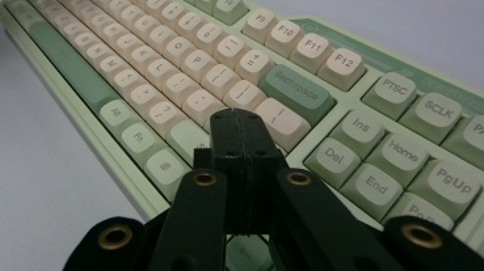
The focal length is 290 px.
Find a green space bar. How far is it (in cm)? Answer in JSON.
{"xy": [93, 89], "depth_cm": 17.4}
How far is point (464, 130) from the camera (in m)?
0.117
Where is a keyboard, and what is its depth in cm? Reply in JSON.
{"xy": [154, 50], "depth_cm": 19.2}
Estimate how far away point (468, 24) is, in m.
0.201
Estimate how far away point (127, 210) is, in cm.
15.5
